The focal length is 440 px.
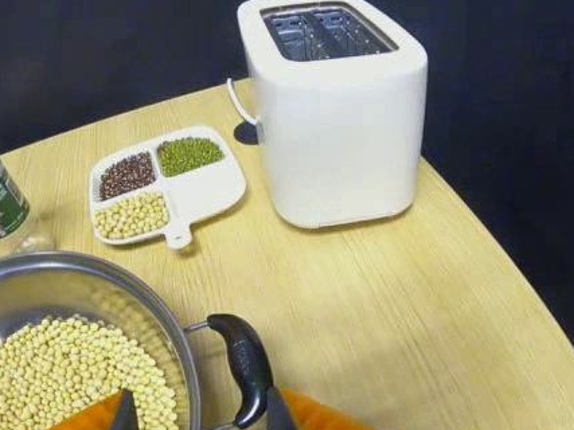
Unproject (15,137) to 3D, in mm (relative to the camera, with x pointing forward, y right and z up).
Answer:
(591, -437, 146)

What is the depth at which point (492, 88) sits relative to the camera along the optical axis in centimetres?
67.0

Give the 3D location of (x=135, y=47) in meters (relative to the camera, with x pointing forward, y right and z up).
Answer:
(0.566, -0.215, 0.285)

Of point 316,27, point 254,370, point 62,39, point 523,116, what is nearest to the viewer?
point 254,370

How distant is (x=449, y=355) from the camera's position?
0.277 m

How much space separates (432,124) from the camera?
80.8cm

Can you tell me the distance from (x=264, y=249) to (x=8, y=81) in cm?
50.0

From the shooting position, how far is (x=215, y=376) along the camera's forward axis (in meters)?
0.279

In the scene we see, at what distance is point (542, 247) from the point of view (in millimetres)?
697

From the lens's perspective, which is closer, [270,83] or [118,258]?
[270,83]

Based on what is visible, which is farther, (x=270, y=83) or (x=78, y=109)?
(x=78, y=109)

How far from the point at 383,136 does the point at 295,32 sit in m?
0.124

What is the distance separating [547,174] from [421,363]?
54.5 centimetres

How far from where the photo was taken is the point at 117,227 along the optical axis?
37.0 cm

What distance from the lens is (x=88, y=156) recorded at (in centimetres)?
50.9

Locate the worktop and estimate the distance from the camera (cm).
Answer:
(446, 321), 29.7 cm

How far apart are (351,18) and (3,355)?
0.443 metres

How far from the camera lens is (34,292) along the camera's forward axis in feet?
0.944
